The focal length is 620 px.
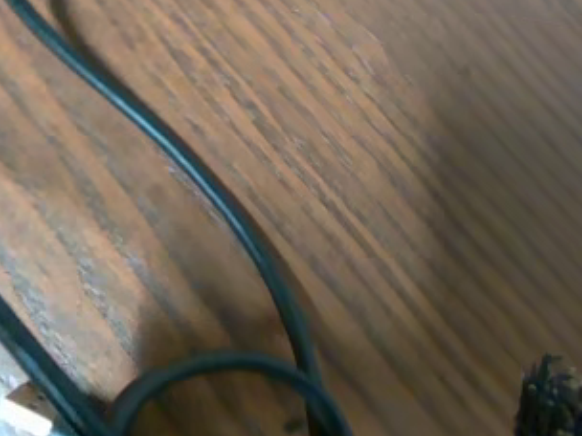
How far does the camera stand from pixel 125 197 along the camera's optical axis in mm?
157

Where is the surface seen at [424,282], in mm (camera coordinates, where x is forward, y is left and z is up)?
(173, -35, -17)

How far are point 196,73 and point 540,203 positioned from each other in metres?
0.104

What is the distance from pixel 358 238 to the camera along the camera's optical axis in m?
0.170

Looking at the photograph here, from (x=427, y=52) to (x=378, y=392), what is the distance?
97 mm

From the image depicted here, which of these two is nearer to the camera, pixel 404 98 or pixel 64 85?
pixel 64 85

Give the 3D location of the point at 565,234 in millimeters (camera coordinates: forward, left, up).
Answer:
(186, -77, -5)

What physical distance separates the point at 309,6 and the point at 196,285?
0.279ft

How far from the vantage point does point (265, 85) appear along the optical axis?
6.73 inches

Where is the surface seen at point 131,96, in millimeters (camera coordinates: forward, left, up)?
(161, 42, 32)

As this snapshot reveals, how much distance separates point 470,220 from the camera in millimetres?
179

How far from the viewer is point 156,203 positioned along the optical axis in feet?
0.520

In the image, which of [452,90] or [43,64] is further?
[452,90]

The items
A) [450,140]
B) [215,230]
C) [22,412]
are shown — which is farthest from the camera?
[450,140]

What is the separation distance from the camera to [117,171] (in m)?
0.157

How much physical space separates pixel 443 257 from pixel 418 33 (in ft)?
0.213

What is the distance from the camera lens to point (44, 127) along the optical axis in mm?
155

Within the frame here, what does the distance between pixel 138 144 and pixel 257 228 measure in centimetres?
3.8

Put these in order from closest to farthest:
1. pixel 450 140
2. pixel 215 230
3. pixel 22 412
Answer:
pixel 22 412, pixel 215 230, pixel 450 140

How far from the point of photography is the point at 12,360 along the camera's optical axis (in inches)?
5.64

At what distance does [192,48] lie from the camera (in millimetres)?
168

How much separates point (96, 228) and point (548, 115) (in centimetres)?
13.3
